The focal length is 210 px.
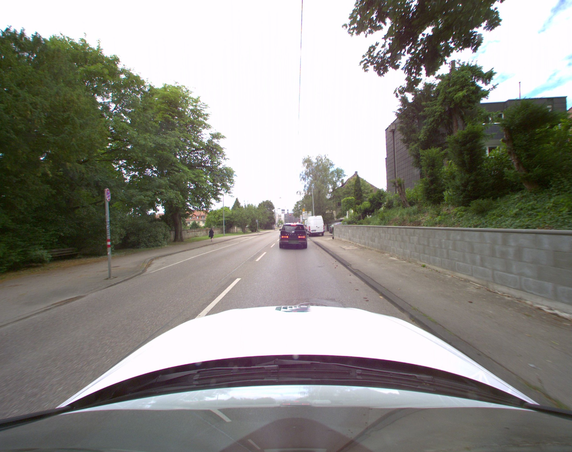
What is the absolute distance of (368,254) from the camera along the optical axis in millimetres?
9403

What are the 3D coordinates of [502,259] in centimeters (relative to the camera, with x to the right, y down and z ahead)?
(408, 65, 411)

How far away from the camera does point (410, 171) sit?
17491 millimetres

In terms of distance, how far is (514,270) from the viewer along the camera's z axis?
391cm

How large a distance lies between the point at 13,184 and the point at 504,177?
18.4 m

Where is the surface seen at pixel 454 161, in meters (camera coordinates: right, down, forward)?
(6.38, -2.42, 8.31)

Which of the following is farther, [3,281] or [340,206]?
[340,206]

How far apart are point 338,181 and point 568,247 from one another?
4432 centimetres

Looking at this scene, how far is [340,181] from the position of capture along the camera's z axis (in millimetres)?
44861

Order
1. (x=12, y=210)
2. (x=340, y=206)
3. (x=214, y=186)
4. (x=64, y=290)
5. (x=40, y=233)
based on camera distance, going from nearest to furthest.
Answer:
(x=64, y=290), (x=12, y=210), (x=40, y=233), (x=214, y=186), (x=340, y=206)

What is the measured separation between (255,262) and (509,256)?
743 cm

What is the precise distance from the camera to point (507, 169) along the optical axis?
6529 mm

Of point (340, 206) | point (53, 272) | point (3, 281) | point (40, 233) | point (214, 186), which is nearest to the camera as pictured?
point (3, 281)

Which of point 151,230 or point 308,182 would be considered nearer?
point 151,230

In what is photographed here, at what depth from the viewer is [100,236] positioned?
1328cm

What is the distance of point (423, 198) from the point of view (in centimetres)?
1046

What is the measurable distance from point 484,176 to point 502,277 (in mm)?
5210

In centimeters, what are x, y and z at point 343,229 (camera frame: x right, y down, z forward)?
(422, 38, 1685)

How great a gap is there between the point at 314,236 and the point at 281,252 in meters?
15.9

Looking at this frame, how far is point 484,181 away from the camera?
755cm

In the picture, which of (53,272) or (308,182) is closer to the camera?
(53,272)

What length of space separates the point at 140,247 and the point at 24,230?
858cm

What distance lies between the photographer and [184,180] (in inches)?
755
